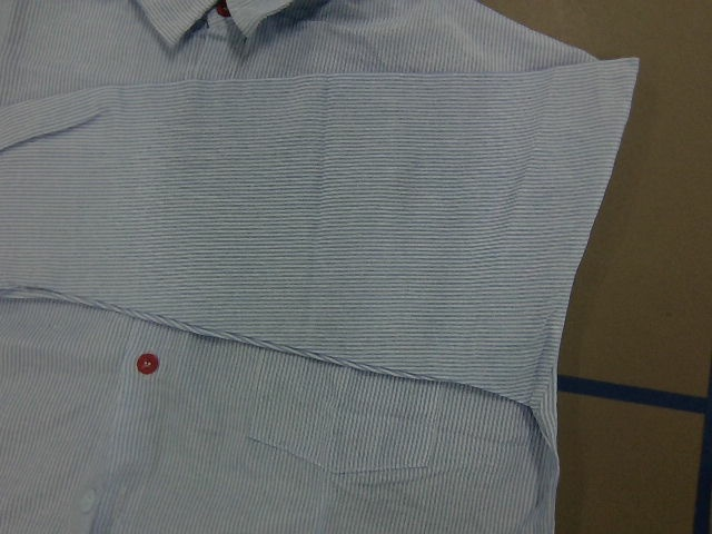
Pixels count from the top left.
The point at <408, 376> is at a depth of 0.317 meters.
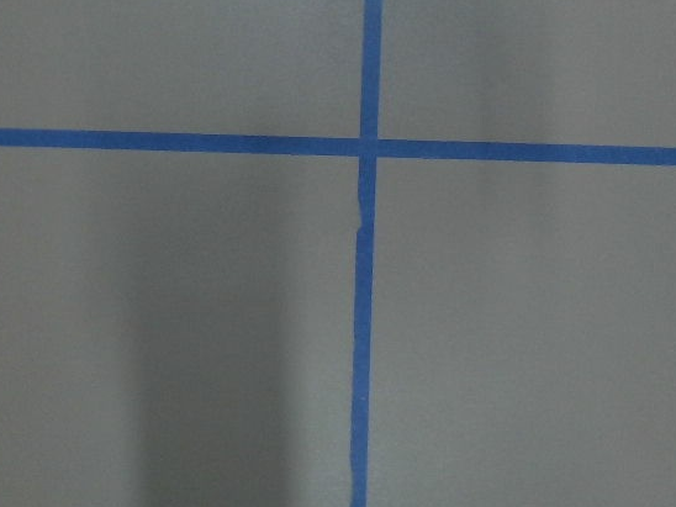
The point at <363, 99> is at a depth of 0.315 meters.
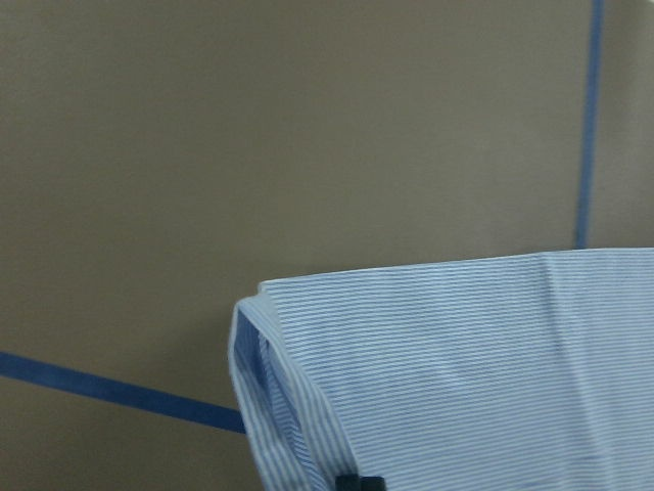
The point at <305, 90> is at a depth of 0.272 meters.
